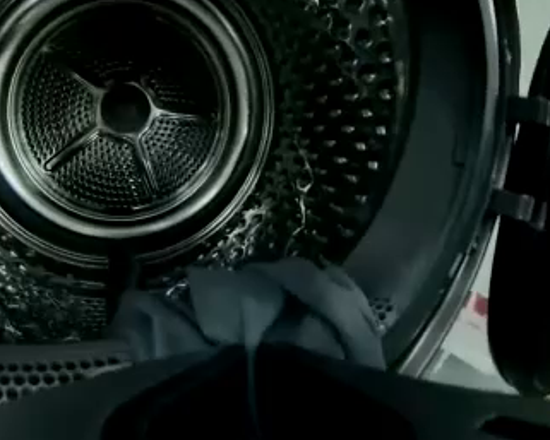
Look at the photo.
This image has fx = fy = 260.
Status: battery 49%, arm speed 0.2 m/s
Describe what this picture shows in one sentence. The dim inside of a metal laundry machine drum, with a bluish-grey cloth lying at the bottom and the dark shape of a gripper in front.
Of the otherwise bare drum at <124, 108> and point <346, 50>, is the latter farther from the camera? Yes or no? No
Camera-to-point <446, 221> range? Around 0.166 m
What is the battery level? 49%
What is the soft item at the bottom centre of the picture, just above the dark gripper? A bluish-grey piece of cloth
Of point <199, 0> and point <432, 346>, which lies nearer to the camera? Point <432, 346>
